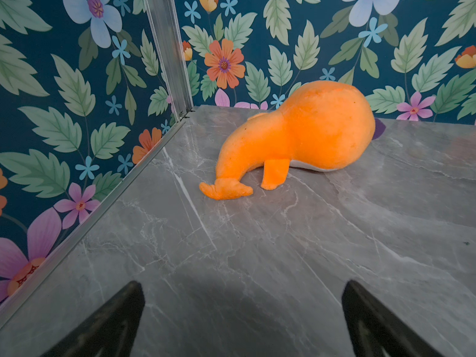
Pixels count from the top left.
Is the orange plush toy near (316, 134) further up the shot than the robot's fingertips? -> Yes.
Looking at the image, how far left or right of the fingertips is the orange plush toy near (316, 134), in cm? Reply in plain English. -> The left/right displacement of the orange plush toy near (316, 134) relative to the tool tip is 7.7 centimetres to the right.
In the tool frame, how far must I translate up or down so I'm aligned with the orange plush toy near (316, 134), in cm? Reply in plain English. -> The TCP, moving up or down in the gripper's own frame to center on the orange plush toy near (316, 134), needs to go 2.2 centimetres up.
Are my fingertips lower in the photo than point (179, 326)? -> No.
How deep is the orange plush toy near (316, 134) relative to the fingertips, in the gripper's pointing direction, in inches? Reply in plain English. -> To be level with the orange plush toy near (316, 134), the gripper must still advance 6.3 inches.
